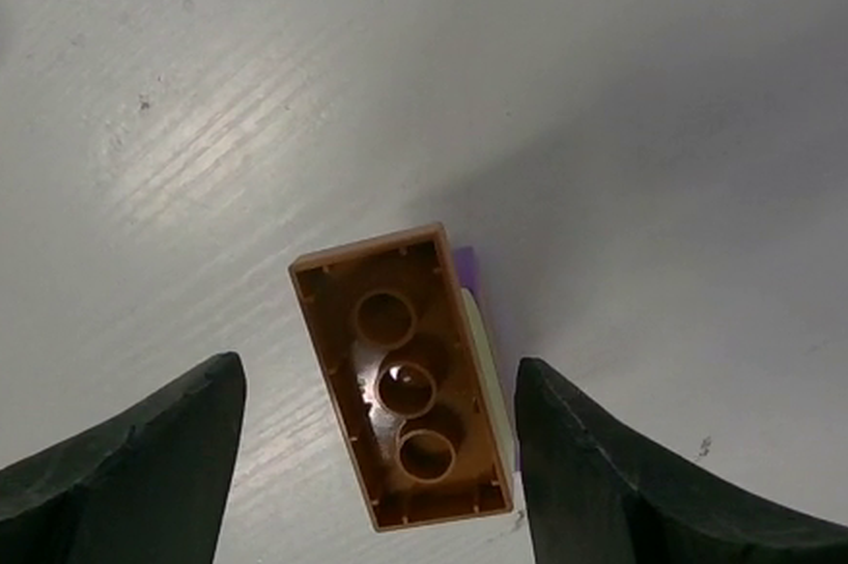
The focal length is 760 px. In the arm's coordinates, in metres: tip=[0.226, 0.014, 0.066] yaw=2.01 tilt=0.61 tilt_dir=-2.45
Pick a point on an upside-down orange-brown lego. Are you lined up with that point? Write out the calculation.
Upside-down orange-brown lego: pixel (404, 379)
Where the gripper would land if lowered straight down: (380, 368)
Gap right in the picture ≈ 0.004 m
Gap up in the picture ≈ -0.003 m
Picture right, in the arm's axes = (cos(yaw), sin(yaw)) = (cos(2.01), sin(2.01)) = (-0.425, 0.905)
Picture up, in the arm's axes = (-sin(yaw), cos(yaw)) = (-0.905, -0.425)
Move = gap right * picture right + gap up * picture up = 0.004 * (-0.425, 0.905) + (-0.003) * (-0.905, -0.425) = (0.001, 0.005) m
Goal = tip + move = (0.226, 0.014) + (0.001, 0.005) = (0.227, 0.019) m
Distance to move = sqrt(0.001^2 + 0.005^2) = 0.005 m
Lined up (within 0.02 m)? 0.005 < 0.02, so yes
